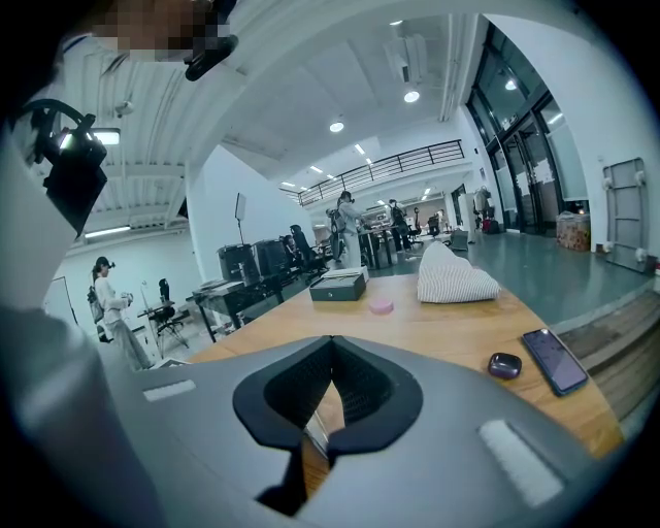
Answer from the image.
range delta the dark box near (337, 287) minus the surface at (384, 311)	0.17 m
foreground pick, the surface at (215, 309) vs the surface at (234, 230)	the surface at (215, 309)
nearer the camera, the surface at (213, 160) or the surface at (196, 222)	the surface at (196, 222)
